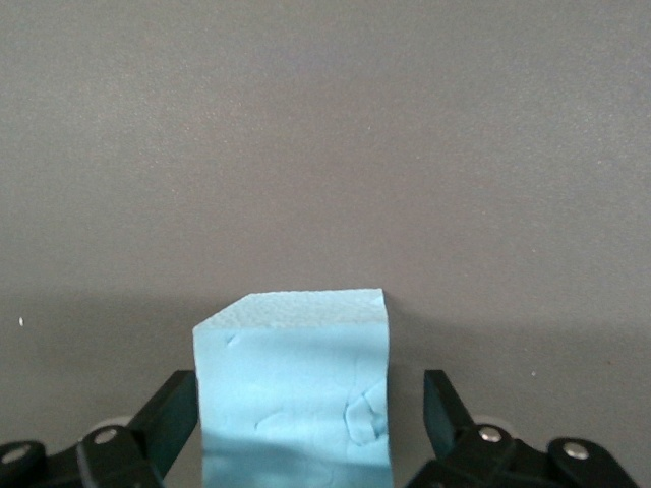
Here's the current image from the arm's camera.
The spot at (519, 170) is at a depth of 6 in.
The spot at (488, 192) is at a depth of 6 in.
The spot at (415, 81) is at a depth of 6 in.
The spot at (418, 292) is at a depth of 7 in.
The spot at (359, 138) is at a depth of 7 in.
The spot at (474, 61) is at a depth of 6 in.
